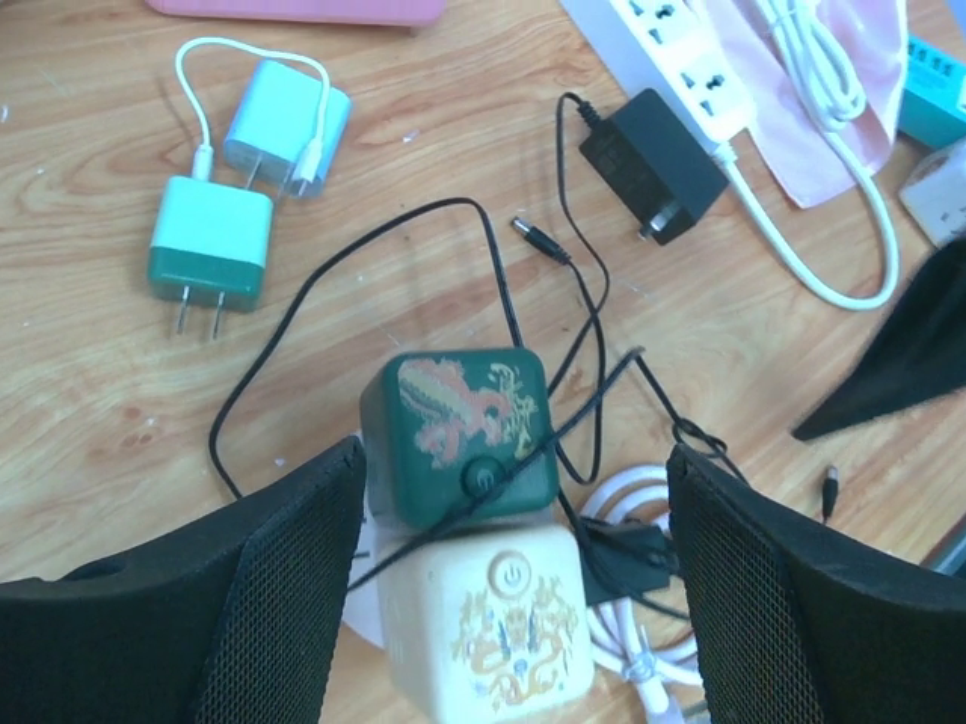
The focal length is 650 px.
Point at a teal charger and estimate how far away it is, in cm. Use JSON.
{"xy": [278, 113], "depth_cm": 27.0}
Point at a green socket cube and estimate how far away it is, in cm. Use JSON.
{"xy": [456, 415], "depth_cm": 21.0}
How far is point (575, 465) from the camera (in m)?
0.32
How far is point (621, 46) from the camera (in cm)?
36.8
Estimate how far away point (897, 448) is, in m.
0.42
